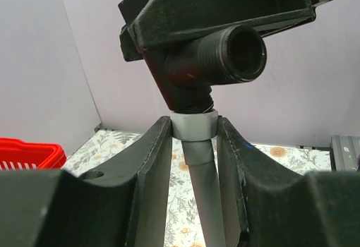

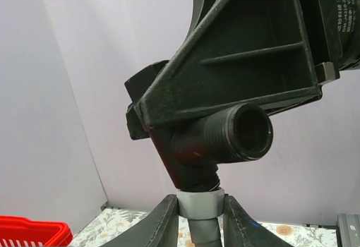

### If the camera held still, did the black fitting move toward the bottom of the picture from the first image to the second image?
yes

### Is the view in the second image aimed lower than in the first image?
no

